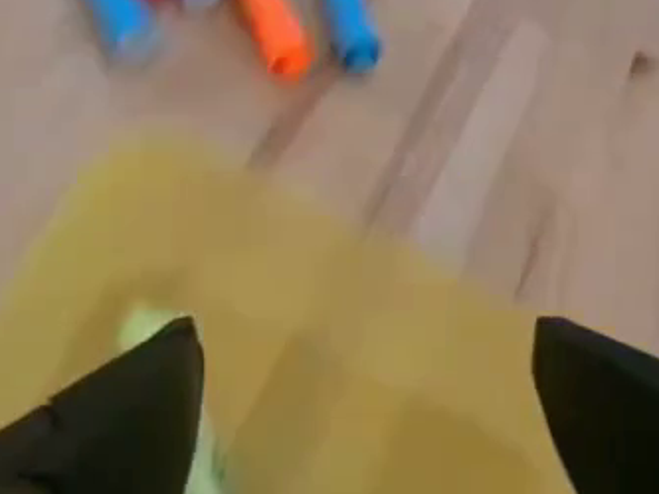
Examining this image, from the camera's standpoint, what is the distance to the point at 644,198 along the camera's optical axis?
31.3 centimetres

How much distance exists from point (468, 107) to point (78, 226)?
18.0 cm

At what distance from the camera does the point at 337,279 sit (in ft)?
0.782

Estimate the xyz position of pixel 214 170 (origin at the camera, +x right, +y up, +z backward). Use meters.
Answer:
(-0.043, 0.029, -0.239)

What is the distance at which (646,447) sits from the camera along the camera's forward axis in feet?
0.258

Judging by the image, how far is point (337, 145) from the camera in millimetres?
263

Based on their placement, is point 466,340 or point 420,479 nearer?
point 420,479

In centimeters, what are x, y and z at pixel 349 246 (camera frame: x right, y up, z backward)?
(0.7, 0.1, -24.6)

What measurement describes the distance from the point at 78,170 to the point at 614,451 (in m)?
0.191

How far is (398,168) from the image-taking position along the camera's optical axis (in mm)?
269

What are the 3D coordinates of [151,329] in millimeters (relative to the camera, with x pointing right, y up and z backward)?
(-58, -26, -205)

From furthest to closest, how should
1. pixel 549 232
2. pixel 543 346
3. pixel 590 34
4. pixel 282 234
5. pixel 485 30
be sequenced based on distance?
pixel 590 34
pixel 485 30
pixel 549 232
pixel 282 234
pixel 543 346

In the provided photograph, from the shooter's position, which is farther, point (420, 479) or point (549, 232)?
point (549, 232)

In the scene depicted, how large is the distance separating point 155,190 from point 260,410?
85mm

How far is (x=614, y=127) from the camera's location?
326 mm

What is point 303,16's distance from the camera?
0.285m

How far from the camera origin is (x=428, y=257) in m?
0.256

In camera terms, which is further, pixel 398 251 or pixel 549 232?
pixel 549 232

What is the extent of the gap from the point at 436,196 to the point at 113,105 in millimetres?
134

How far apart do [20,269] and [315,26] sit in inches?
6.48

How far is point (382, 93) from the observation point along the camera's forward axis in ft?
0.926

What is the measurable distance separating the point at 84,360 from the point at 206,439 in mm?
45

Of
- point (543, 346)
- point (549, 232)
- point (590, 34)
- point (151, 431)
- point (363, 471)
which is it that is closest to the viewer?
point (151, 431)
